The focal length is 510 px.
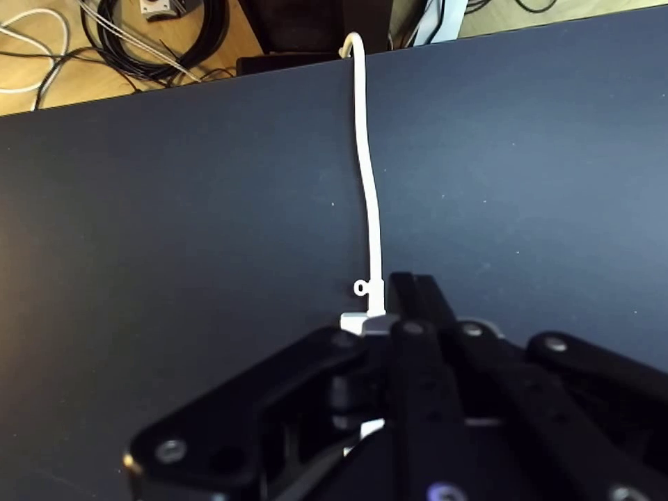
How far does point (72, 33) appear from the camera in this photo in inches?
49.91

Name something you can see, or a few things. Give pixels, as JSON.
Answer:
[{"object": "adaptor", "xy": [353, 323]}]

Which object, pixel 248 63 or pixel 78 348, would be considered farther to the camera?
pixel 248 63

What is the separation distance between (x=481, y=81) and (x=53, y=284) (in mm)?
438

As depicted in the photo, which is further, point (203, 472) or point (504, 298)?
point (504, 298)

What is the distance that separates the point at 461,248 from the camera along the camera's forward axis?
0.46 m

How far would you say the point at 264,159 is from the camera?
0.47 m

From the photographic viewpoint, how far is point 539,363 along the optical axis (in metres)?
0.12

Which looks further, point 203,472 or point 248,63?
point 248,63

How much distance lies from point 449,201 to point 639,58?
20.3 cm

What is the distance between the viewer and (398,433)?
85mm

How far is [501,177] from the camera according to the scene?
0.46 m

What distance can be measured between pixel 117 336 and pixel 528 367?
44.6 centimetres

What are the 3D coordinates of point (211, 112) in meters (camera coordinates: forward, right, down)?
(0.468, -0.113, -0.127)

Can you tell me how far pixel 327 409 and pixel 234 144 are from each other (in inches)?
14.98

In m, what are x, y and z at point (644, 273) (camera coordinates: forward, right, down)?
(0.452, 0.271, 0.020)

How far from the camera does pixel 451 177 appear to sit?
1.501 ft

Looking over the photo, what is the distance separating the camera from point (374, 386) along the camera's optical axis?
0.406 ft
